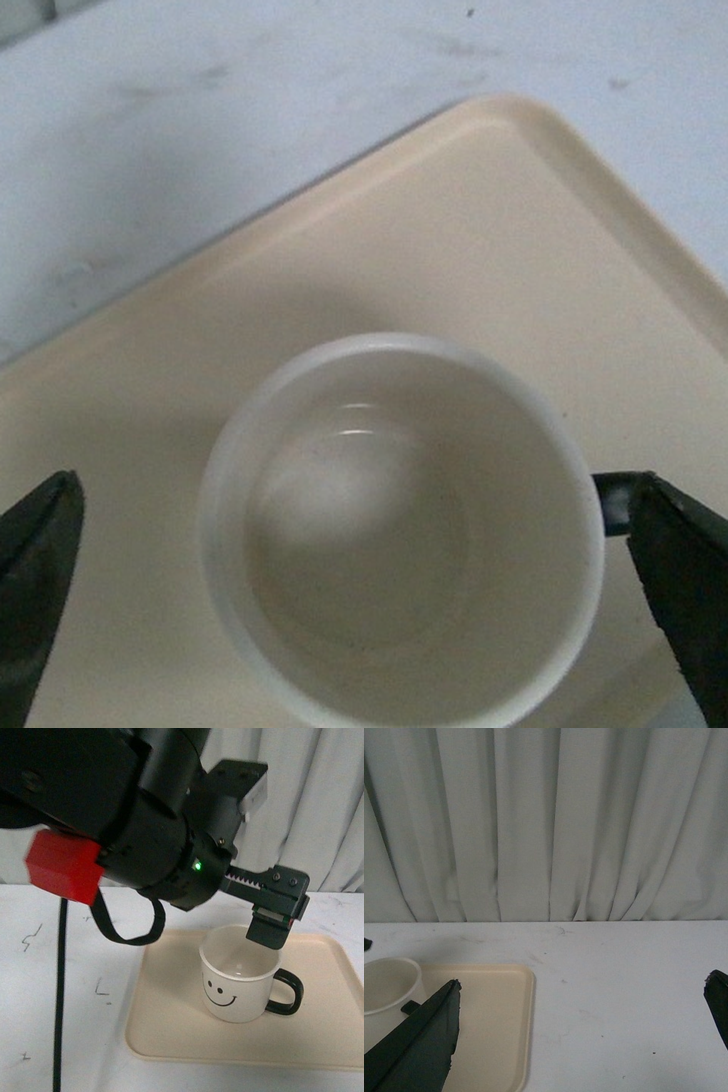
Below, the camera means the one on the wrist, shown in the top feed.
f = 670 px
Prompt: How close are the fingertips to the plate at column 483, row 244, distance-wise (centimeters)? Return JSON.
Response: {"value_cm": 19.9}

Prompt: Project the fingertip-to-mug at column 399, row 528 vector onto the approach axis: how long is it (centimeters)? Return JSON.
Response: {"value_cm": 9.3}

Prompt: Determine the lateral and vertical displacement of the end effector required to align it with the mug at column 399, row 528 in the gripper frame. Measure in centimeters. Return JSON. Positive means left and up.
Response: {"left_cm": -3.3, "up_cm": -10.7}

